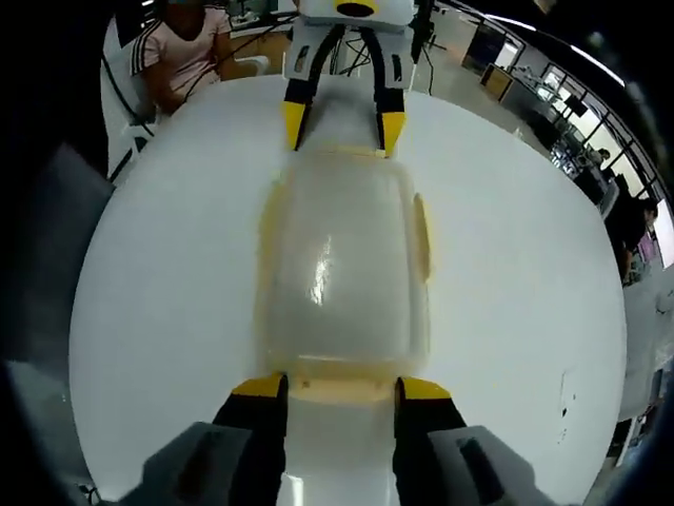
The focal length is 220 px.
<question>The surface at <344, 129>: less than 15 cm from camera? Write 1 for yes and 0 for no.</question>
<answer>0</answer>
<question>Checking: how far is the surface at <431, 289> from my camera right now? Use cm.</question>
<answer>15.1 cm</answer>
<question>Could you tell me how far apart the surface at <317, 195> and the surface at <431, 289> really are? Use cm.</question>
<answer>10.7 cm</answer>
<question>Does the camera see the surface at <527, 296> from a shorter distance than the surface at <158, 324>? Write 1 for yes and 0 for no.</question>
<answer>0</answer>
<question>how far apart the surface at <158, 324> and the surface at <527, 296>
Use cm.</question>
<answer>32.2 cm</answer>
